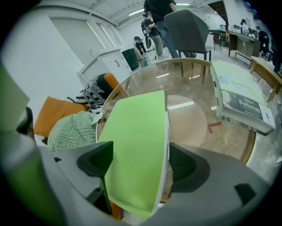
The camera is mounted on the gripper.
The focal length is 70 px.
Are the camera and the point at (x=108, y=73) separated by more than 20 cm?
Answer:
Yes.
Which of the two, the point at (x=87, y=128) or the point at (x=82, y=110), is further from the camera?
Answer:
point at (x=82, y=110)
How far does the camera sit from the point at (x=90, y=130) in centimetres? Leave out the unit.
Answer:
25.2
